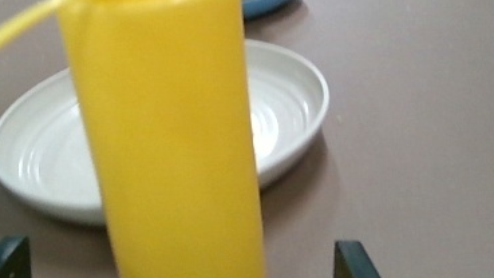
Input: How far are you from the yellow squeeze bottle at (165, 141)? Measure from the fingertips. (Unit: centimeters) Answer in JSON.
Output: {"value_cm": 5.4}
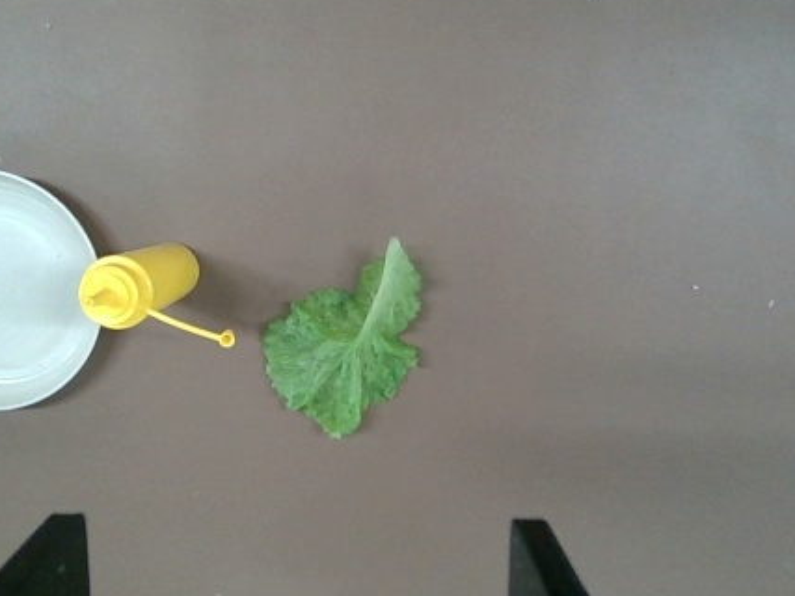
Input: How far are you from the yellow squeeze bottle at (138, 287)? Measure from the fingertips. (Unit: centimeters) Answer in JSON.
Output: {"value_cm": 32.0}
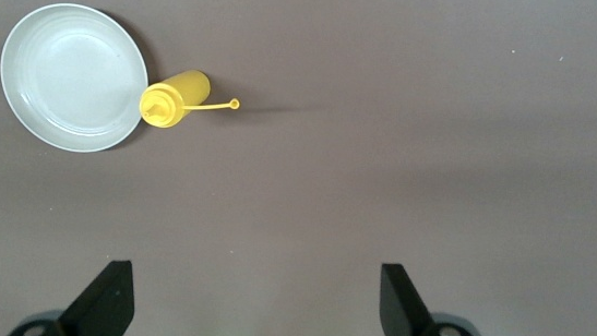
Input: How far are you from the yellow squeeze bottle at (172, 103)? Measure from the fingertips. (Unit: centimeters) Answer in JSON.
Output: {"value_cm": 30.0}
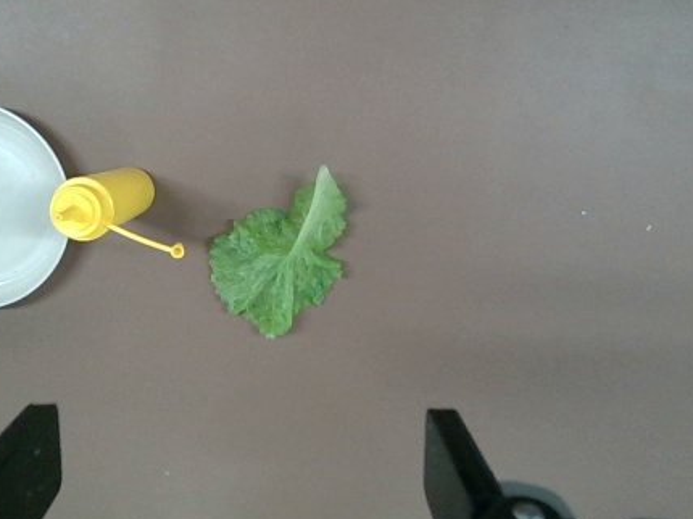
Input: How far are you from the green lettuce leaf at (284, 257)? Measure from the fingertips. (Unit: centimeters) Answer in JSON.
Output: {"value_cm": 42.3}
